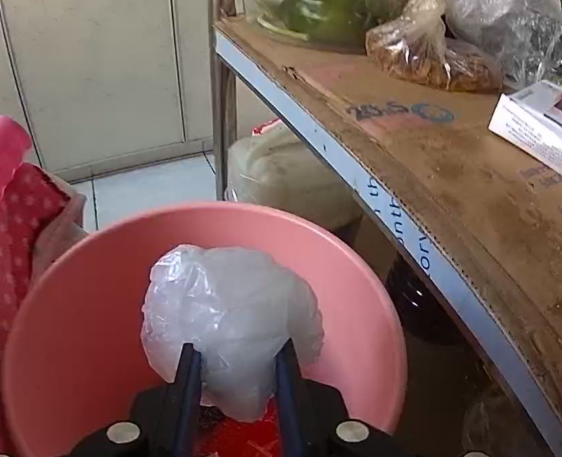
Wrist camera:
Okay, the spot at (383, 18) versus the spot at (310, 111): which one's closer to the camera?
Checking the spot at (383, 18) against the spot at (310, 111), the one with less depth is the spot at (310, 111).
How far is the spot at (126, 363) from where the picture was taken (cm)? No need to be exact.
The distance from the camera to the spot at (126, 363) comes out to 31 cm.
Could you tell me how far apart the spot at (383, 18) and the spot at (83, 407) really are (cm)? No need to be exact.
The distance separating the spot at (383, 18) and the spot at (83, 407) is roughly 42 cm.
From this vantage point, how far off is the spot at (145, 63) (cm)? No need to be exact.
By my estimate, the spot at (145, 63) is 92 cm from the camera.
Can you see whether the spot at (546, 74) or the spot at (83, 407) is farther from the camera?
Of the spot at (546, 74) and the spot at (83, 407), the one sitting further away is the spot at (546, 74).
